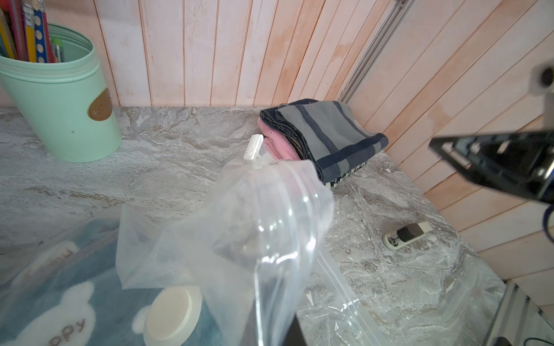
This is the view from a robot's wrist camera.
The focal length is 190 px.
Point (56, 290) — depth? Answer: The photo places point (56, 290) at a depth of 22.5 cm.
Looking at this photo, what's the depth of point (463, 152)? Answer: The camera is separated from point (463, 152) by 25.1 cm.
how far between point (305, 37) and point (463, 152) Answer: The segment joining point (305, 37) and point (463, 152) has a length of 45.5 cm.
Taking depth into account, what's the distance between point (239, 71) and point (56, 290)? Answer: The distance separating point (239, 71) and point (56, 290) is roughly 50.1 cm.
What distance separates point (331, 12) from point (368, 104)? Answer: The segment joining point (331, 12) and point (368, 104) has a length of 34.1 cm.
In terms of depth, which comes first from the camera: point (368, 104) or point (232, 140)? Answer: Comparing point (368, 104) with point (232, 140), the nearer to the camera is point (232, 140).
